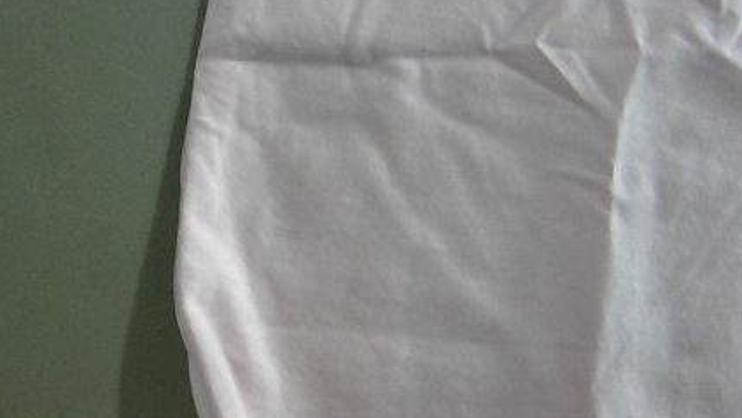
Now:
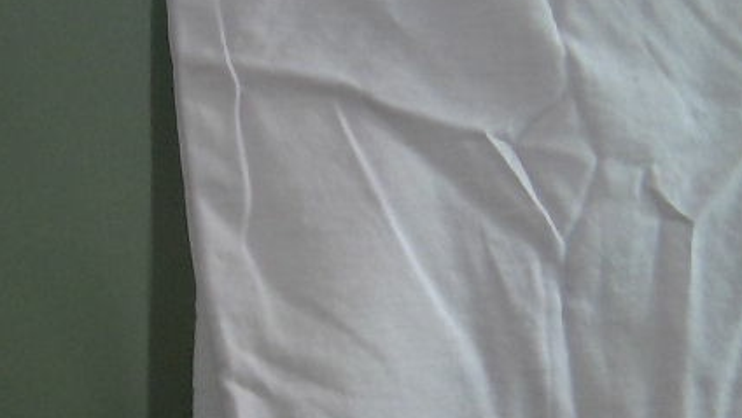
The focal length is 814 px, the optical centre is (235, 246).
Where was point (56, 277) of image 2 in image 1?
out of view
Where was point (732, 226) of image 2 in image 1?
out of view
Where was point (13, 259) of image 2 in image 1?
out of view
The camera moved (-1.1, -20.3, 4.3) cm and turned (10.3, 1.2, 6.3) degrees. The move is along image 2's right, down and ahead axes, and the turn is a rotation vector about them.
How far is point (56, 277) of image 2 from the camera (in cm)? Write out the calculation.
Match in image 1: out of view, so can't triangulate
Depth by eye: about 19.5 cm
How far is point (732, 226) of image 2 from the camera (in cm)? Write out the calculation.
Match in image 1: out of view, so can't triangulate
Depth by eye: about 23.0 cm
